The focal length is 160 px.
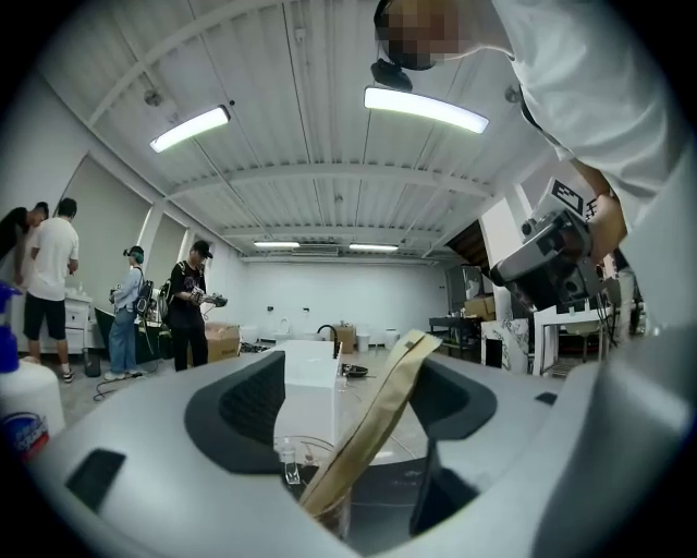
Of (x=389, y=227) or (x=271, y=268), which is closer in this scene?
(x=389, y=227)

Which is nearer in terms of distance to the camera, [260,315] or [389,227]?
[389,227]

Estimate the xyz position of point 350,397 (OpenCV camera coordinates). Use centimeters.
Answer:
(2.1, 134.2, 157.0)

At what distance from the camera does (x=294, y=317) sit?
4400mm

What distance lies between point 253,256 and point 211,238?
4.670 ft

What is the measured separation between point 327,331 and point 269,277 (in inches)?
93.09

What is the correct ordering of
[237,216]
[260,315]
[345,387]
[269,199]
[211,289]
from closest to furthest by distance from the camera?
[345,387] < [269,199] < [237,216] < [211,289] < [260,315]

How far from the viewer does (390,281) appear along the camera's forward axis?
4.789 meters

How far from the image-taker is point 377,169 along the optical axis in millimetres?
1955

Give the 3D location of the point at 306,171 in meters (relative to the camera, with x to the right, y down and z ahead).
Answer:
(-0.544, -1.357, 1.914)

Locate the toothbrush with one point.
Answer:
(376,421)

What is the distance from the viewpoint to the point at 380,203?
2.794 metres

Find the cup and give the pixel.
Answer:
(309, 464)

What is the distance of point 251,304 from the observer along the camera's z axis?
14.457 ft

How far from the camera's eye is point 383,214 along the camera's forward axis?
313.3 centimetres

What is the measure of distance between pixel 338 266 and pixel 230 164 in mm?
3564

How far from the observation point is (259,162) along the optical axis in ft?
6.068

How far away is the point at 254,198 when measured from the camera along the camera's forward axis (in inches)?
101.99

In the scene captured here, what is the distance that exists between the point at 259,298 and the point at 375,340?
3.537 meters
